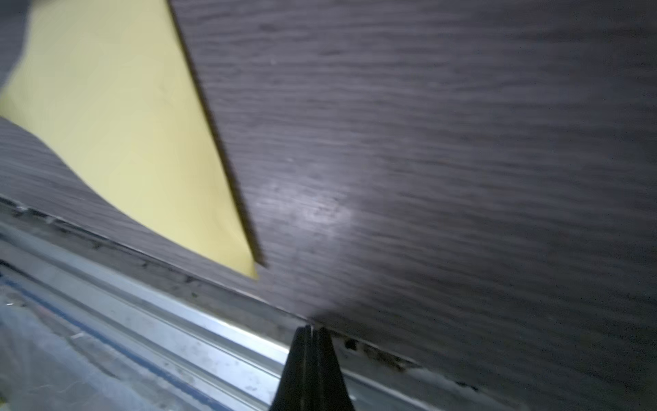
[request] What's the z-distance of point (237, 117) from the camera?
(a) 3.1 inches (b) 5.7 inches (c) 0.9 inches (d) 1.7 inches
[reply] (a)
[request] In terms of depth, which comes first from the camera: point (341, 57) or point (142, 222)?
(a) point (341, 57) (b) point (142, 222)
[reply] (a)
[request] What's the distance from my viewpoint to point (157, 51)?
(a) 5.5 inches (b) 3.2 inches
[reply] (b)
[request] Report the depth value at point (101, 397).
(a) 10.8 inches (b) 7.1 inches
[reply] (b)
[request] Estimate the real-world distance between point (341, 57) and point (195, 34).
(a) 2.0 inches (b) 2.9 inches (c) 4.2 inches
[reply] (a)
